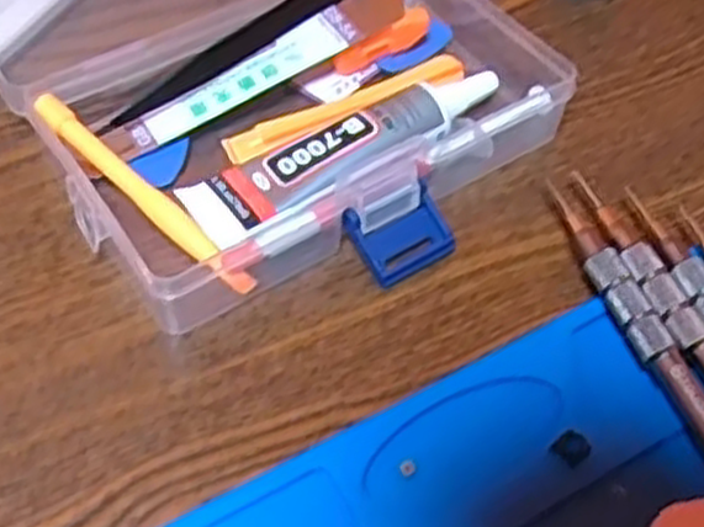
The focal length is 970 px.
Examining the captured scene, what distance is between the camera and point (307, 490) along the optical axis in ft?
0.755

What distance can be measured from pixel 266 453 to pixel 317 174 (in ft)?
0.271

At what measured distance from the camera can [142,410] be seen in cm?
24.4

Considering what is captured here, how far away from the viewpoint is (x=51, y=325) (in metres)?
0.257

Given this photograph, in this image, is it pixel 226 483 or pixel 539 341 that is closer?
pixel 226 483

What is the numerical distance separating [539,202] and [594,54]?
7.2cm

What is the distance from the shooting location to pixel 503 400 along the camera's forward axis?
9.81 inches

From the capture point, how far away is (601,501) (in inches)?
9.21

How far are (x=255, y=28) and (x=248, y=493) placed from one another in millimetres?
153

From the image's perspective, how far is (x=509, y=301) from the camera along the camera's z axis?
0.271 m

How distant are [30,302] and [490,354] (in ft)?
0.410

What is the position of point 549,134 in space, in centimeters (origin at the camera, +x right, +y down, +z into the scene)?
(6.3, -4.1, 31.0)

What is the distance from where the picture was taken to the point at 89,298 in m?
0.264

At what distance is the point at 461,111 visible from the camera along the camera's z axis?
0.986ft

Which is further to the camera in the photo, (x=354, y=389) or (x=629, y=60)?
(x=629, y=60)

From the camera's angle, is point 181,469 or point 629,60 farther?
point 629,60

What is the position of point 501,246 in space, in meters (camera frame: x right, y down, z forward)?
(0.043, -0.005, 0.283)

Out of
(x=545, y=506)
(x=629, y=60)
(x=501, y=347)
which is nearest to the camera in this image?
(x=545, y=506)

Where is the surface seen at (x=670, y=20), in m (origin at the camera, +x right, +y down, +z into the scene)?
(0.114, -0.087, 0.349)

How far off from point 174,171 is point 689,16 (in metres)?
0.197

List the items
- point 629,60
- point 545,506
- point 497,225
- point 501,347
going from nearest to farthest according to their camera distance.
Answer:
point 545,506 → point 501,347 → point 497,225 → point 629,60

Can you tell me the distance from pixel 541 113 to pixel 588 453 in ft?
0.390

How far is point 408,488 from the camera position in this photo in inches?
9.13
